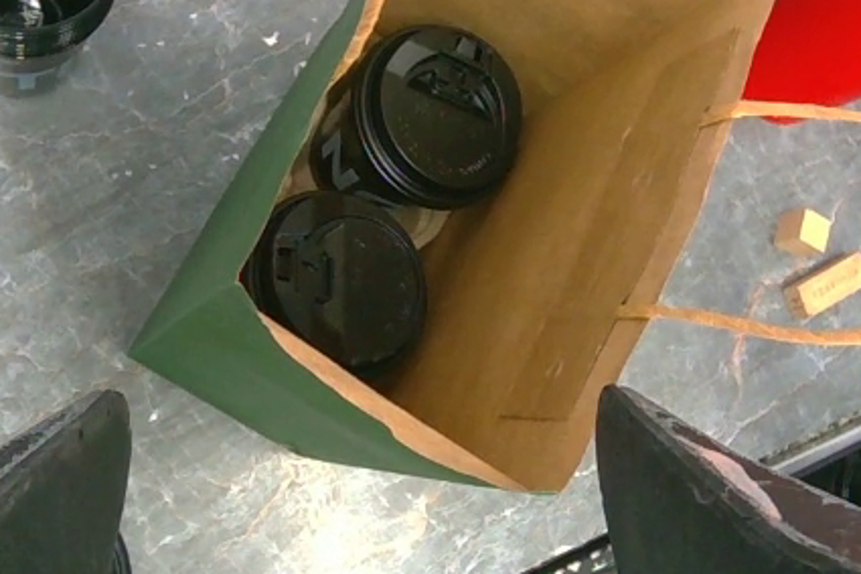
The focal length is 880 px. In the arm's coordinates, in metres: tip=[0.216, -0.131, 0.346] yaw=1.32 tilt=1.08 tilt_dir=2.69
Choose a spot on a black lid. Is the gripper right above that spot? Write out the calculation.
Black lid: pixel (442, 104)
Where the gripper would land: (142, 435)
Gap right in the image: about 0.121 m
Gap up in the image: about 0.152 m
Image right, in the arm's axes = (cos(yaw), sin(yaw)) = (cos(1.32), sin(1.32)) = (0.248, 0.969)
Image up, in the arm's axes = (-sin(yaw), cos(yaw)) = (-0.969, 0.248)
Move = gap right * image right + gap up * image up = 0.121 * (0.248, 0.969) + 0.152 * (-0.969, 0.248) = (-0.117, 0.155) m
Target = tip + move = (0.216, -0.131) + (-0.117, 0.155) = (0.099, 0.024) m
Length of the move = sqrt((-0.117)^2 + 0.155^2) = 0.194 m
Lined up (within 0.02 m)? 0.194 >= 0.02, so no
